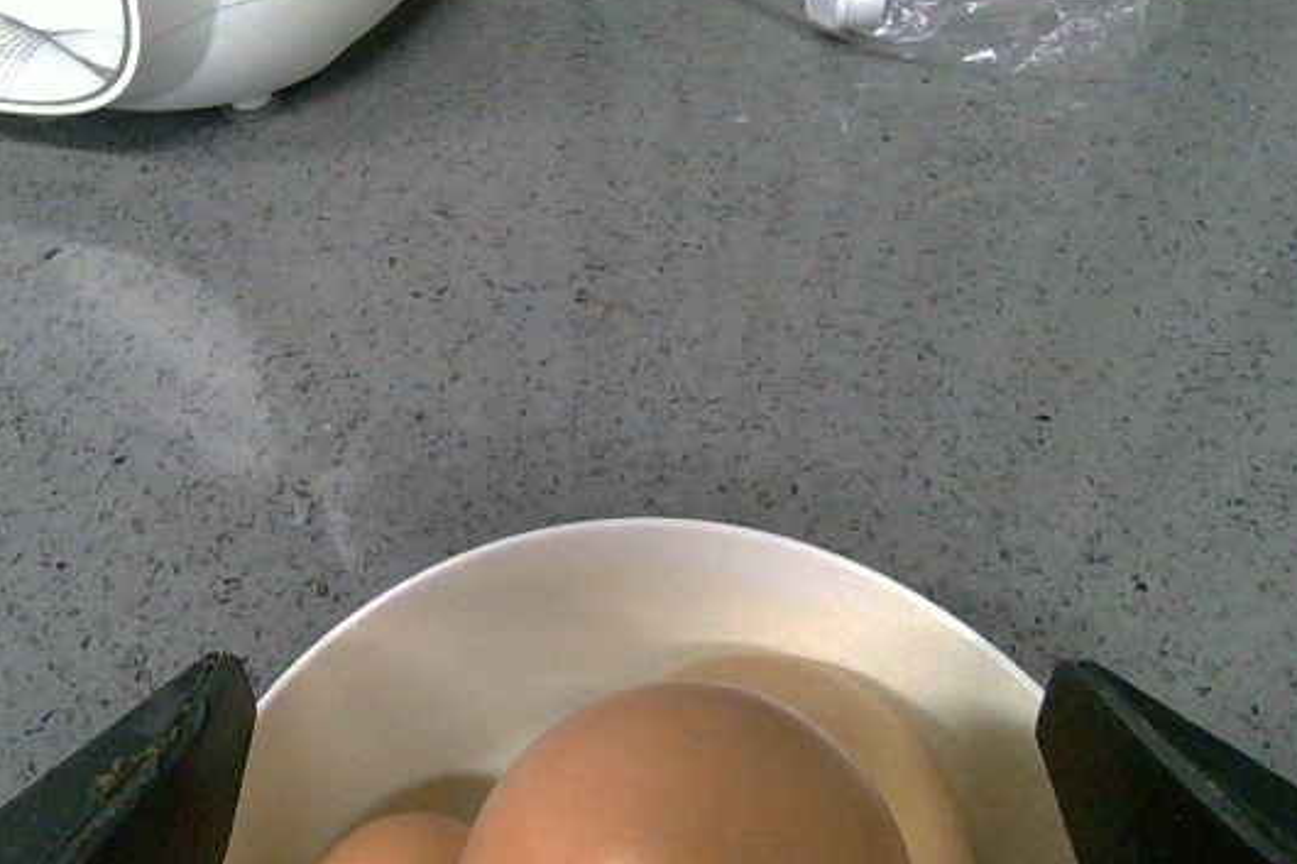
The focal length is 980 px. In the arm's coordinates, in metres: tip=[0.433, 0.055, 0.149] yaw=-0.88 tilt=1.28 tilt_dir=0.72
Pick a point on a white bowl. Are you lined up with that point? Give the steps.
White bowl: pixel (424, 693)
Spot straight below the gripper: (624, 685)
Gap right in the image ~ -0.028 m
Gap up in the image ~ 0.018 m
Image right, in the arm's axes = (cos(yaw), sin(yaw)) = (cos(-0.88), sin(-0.88)) = (0.637, -0.771)
Image up, in the arm's axes = (-sin(yaw), cos(yaw)) = (0.771, 0.637)
Move = gap right * image right + gap up * image up = -0.028 * (0.637, -0.771) + 0.018 * (0.771, 0.637) = (-0.004, 0.033) m
Target = tip + move = (0.433, 0.055) + (-0.004, 0.033) = (0.429, 0.088) m
Length of the move = sqrt((-0.004)**2 + 0.033**2) = 0.033 m
Lined up (within 0.02 m)? 0.033 >= 0.02, so no
